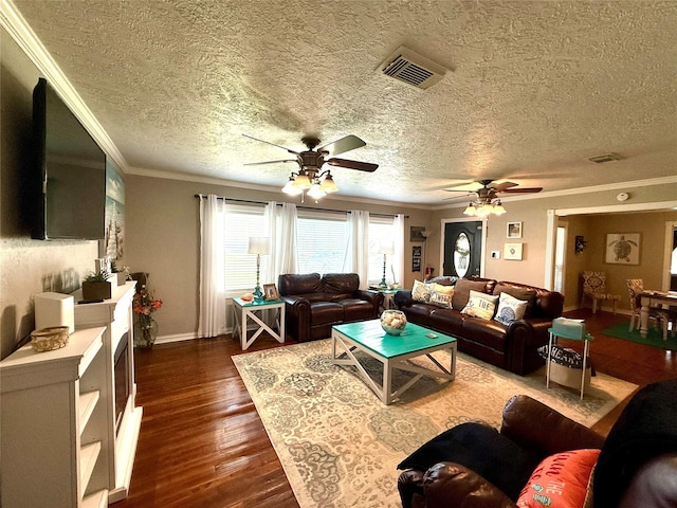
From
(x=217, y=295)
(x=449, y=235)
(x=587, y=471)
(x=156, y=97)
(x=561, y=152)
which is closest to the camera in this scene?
(x=587, y=471)

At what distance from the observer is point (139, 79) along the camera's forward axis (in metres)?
1.56

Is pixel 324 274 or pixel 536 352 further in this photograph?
pixel 324 274

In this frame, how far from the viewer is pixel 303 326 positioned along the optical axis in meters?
3.94

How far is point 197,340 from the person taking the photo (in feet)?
13.0

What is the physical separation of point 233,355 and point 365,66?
11.5 ft

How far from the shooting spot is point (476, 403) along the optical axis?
2.45 metres

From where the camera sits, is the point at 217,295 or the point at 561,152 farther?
the point at 217,295

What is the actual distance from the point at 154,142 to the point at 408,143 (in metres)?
2.47

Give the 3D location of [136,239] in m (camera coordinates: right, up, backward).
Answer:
(-2.79, 0.20, -3.65)

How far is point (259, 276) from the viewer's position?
14.9 ft

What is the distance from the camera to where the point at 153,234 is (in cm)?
374

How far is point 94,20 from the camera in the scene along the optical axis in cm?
112

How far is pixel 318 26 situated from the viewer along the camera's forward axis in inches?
44.6

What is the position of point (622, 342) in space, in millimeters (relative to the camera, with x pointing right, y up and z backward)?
(4503, -1400, -4176)

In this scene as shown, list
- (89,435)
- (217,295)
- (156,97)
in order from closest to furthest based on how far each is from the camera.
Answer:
(89,435), (156,97), (217,295)

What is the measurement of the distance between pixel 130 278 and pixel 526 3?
4064 mm

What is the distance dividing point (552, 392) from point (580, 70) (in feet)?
9.36

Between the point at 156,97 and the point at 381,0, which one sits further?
the point at 156,97

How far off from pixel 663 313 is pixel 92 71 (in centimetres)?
750

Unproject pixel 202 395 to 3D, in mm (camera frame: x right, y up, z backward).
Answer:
(-1317, -1369, -2553)

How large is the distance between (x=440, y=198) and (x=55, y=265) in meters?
5.48

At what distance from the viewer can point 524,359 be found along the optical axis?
9.82 ft
